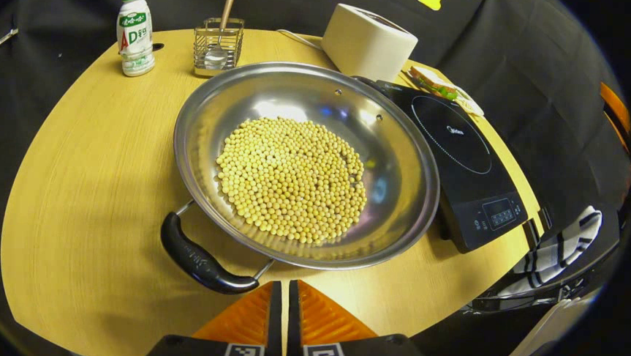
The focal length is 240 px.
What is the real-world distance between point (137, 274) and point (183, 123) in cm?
16.6

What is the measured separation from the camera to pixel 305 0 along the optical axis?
56.2cm

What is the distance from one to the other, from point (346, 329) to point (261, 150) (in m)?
0.23

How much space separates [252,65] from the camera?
0.835 feet

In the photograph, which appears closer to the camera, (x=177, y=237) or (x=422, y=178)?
(x=177, y=237)

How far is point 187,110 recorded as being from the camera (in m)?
0.19

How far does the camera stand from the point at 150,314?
13.2 cm

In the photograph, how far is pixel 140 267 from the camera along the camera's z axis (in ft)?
0.51

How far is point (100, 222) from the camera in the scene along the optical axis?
158mm

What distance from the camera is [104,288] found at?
0.404 ft

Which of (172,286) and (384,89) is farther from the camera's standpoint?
(384,89)

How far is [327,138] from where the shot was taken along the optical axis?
1.027 ft

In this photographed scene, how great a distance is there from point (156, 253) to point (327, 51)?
59.3 cm

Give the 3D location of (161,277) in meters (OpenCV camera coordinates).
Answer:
(-0.133, 0.102, 0.158)

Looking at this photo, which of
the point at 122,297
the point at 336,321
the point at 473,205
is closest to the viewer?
the point at 336,321

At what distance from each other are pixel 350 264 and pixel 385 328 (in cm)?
12.9

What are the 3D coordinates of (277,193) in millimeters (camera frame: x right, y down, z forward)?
(-40, 19, 243)

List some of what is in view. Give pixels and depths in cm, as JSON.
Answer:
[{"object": "pot", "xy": [305, 161], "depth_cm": 28.0}, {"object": "table", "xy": [88, 165], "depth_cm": 18.1}, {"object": "cooktop", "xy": [461, 150], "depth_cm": 34.1}]
